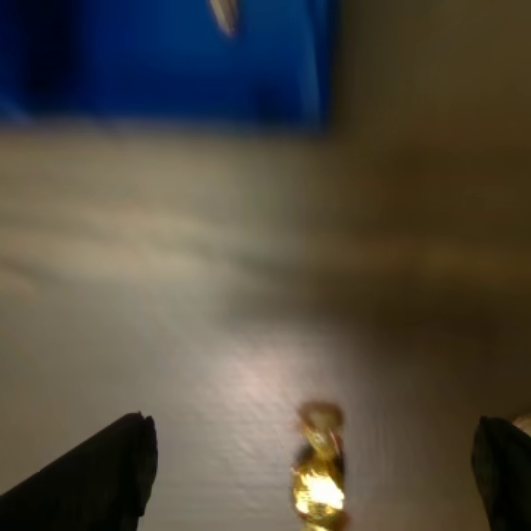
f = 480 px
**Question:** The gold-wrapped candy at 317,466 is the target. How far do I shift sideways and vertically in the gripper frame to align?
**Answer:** It's 0.2 cm to the left and 8.7 cm down in the gripper's frame.

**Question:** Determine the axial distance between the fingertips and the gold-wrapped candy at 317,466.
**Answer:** 6.0 cm more.

